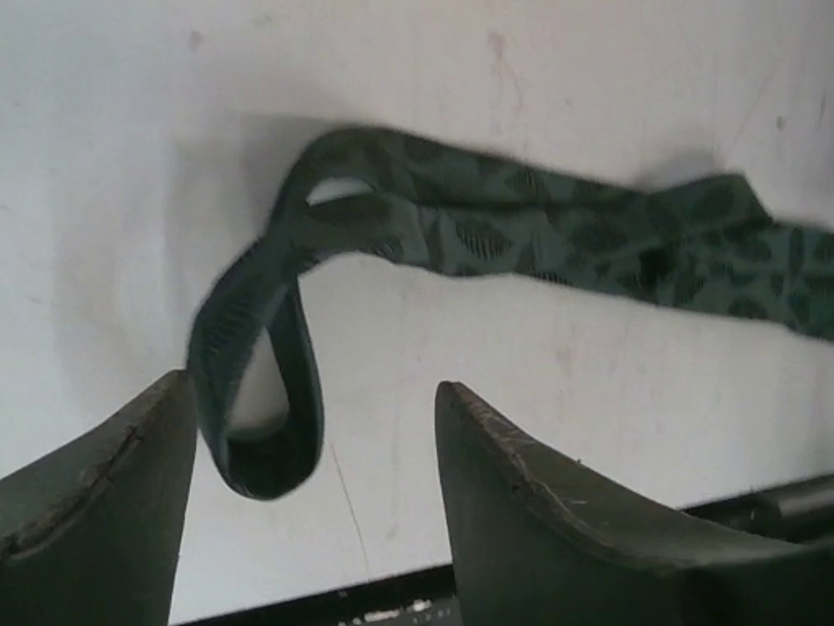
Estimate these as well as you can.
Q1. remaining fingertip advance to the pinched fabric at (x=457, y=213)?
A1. 16.1 cm

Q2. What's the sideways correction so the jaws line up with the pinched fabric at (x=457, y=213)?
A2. 6.6 cm right

